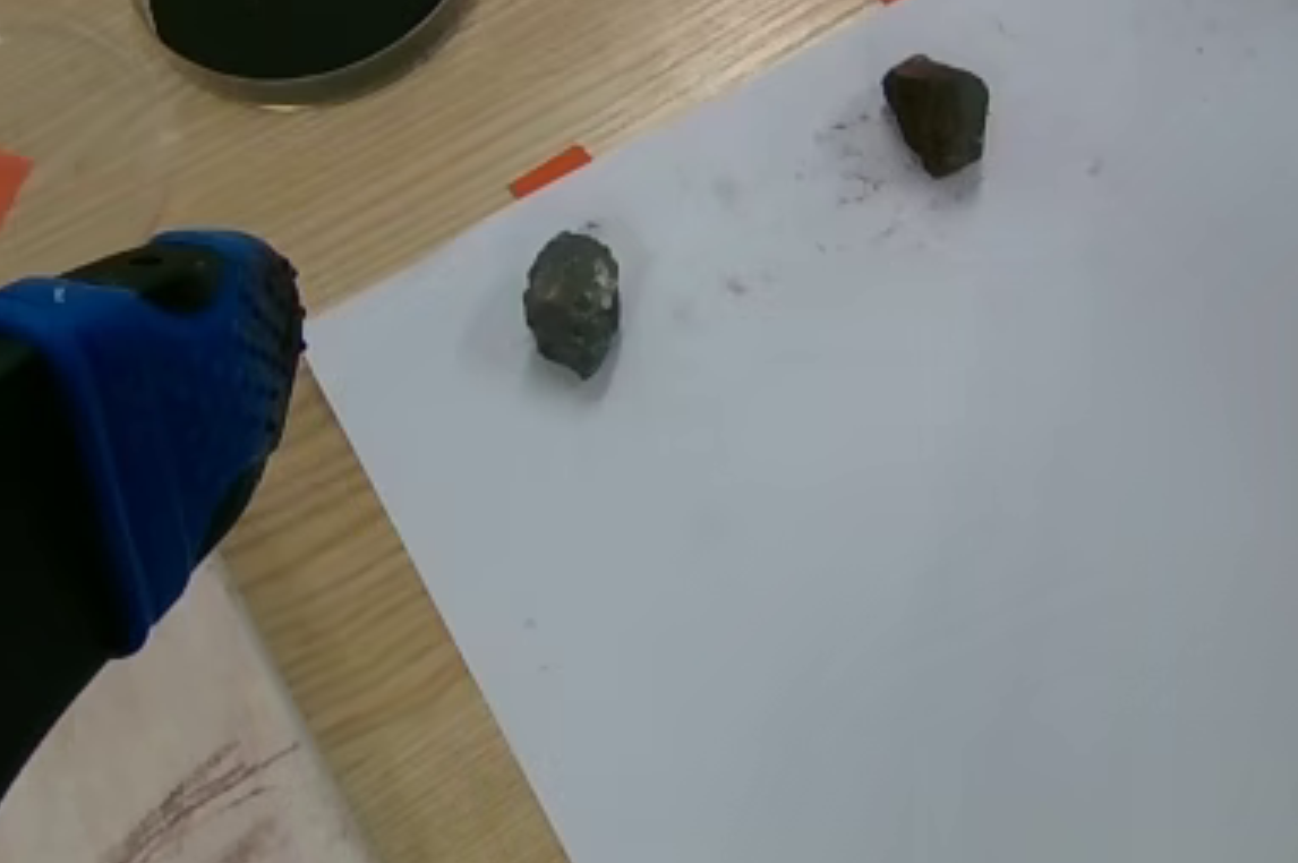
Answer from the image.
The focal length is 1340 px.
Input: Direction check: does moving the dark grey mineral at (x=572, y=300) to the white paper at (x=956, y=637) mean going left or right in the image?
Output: right
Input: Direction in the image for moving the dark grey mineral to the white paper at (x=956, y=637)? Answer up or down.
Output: down
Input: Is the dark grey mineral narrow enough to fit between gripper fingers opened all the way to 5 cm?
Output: yes
